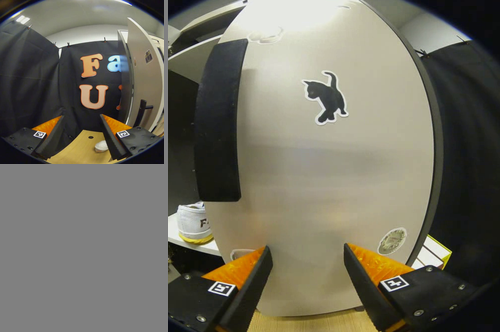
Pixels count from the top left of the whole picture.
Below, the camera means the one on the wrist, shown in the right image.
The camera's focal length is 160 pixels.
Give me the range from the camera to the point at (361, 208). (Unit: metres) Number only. 0.151
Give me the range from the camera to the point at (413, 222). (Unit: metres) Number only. 0.177
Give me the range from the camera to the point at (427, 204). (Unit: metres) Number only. 0.179
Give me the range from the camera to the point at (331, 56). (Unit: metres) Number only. 0.126
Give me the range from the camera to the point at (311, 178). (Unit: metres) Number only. 0.134
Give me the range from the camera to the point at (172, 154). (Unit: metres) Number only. 0.274
